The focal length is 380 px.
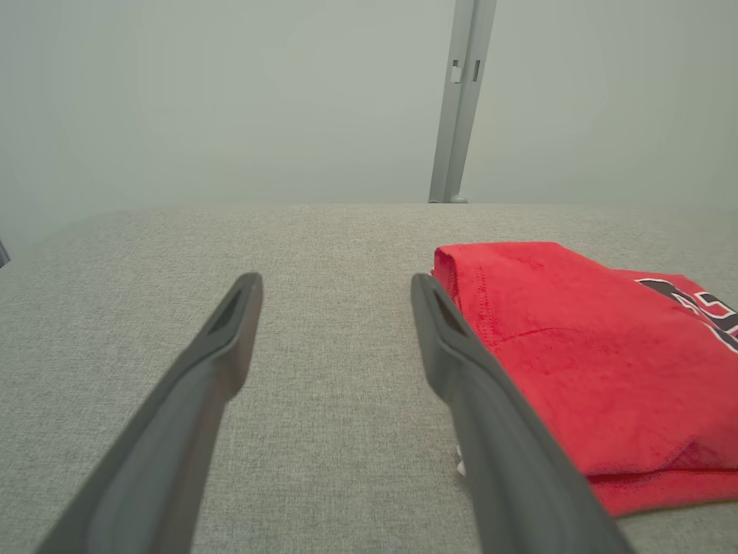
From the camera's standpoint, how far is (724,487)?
7.57 inches

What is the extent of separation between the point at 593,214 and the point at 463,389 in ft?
1.51

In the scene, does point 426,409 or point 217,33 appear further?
point 217,33

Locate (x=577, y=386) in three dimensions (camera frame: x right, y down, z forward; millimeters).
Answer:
(108, 57, 208)

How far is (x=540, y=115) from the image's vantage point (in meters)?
0.74

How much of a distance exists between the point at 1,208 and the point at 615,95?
128.5 cm

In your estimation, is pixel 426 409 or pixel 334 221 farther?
pixel 334 221

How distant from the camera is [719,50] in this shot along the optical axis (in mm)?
703

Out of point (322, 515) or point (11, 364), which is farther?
point (11, 364)

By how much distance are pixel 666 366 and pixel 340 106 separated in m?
0.63

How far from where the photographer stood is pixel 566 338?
223mm

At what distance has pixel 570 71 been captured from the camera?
0.70m

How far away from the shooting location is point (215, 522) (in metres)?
0.17

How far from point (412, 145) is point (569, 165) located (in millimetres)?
332

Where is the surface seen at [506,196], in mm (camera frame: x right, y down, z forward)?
(292, -173, 830)

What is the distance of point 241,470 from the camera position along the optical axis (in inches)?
7.38

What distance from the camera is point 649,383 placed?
20.8 cm

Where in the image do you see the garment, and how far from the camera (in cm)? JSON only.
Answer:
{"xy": [586, 362], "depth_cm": 21.7}
